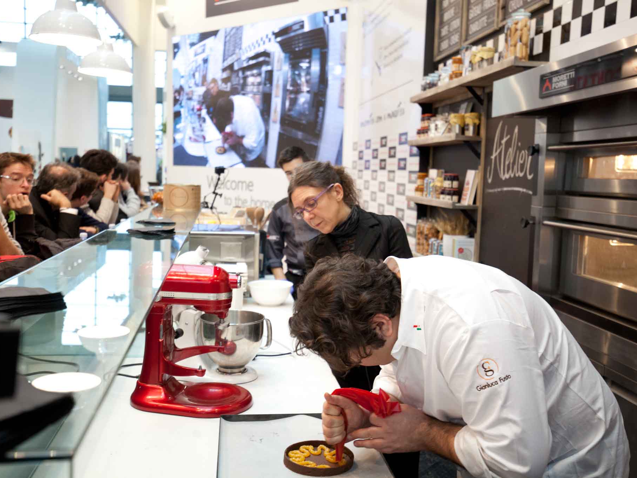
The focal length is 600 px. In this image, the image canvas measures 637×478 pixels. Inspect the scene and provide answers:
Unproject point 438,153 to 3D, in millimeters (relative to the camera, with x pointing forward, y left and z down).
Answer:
(5230, -1054, -752)

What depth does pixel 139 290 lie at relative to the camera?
1.59 meters

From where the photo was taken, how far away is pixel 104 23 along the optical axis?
391 inches

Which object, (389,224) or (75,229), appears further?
(75,229)

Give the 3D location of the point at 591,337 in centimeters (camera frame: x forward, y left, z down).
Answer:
(263, -120, 43)

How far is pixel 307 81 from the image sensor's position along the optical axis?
8.29 metres

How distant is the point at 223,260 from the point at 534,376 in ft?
9.16

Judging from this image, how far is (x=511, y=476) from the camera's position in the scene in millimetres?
1312

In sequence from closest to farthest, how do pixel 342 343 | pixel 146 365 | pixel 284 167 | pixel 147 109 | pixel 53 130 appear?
pixel 342 343 → pixel 146 365 → pixel 284 167 → pixel 53 130 → pixel 147 109

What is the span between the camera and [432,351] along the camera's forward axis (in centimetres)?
141

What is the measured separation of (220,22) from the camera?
8.92m

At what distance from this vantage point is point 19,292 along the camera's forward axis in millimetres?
1230

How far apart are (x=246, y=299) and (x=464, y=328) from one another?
220 cm

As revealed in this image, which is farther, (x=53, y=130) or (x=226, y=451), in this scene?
(x=53, y=130)

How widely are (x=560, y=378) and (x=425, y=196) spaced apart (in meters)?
3.49

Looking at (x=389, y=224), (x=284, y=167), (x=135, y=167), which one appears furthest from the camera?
(x=135, y=167)

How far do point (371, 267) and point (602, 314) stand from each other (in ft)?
5.25

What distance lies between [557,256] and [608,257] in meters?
0.36

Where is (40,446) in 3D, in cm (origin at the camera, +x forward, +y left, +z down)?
(66, 31, 23)

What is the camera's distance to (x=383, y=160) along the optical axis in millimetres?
6400

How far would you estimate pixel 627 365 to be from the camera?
2.39 m

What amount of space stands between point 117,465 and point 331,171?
1.65 m

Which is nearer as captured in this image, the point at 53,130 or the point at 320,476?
the point at 320,476
